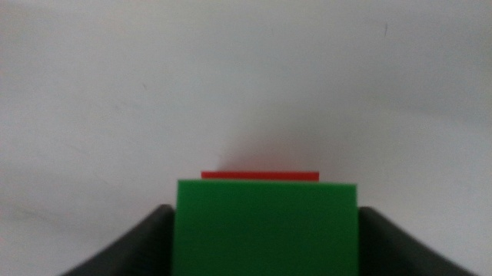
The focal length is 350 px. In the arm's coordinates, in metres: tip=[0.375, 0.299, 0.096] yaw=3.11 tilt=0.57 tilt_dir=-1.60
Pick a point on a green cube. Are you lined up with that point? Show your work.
Green cube: at (260, 228)
Going straight down, the gripper lands at: (262, 233)
Offset right in the picture ≈ -0.001 m
Offset up in the picture ≈ 0.002 m
Picture right, in the arm's axes = (cos(yaw), sin(yaw)) = (cos(3.11), sin(3.11)) = (-1.000, 0.032)
Picture up, in the arm's axes = (-sin(yaw), cos(yaw)) = (-0.032, -1.000)
Move = offset right * picture right + offset up * picture up = -0.001 * (-1.000, 0.032) + 0.002 * (-0.032, -1.000) = (0.001, -0.002) m
Target = tip + move = (0.375, 0.299) + (0.001, -0.002) = (0.376, 0.297) m
Length of the move = sqrt(0.001^2 + (-0.002)^2) = 0.002 m
Lined up (within 0.02 m)? 0.002 < 0.02, so yes
